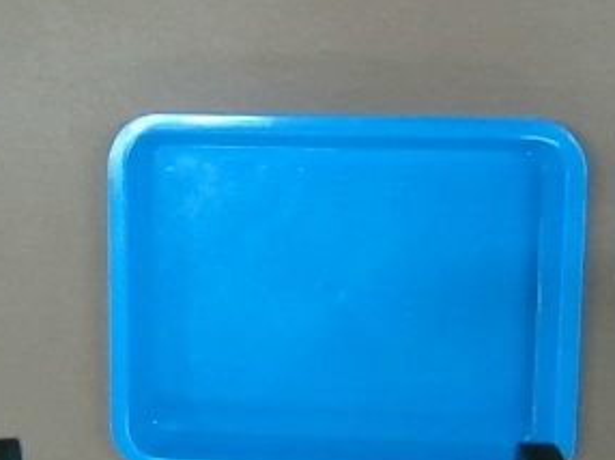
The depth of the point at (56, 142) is 25 in.
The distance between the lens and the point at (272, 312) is 25 in.
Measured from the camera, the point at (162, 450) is 25 in away.
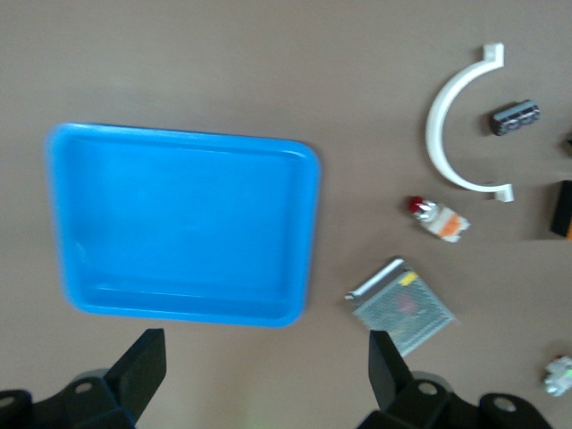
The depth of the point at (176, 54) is 16 in.
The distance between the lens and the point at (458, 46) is 16 in.
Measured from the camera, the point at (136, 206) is 19 in away.
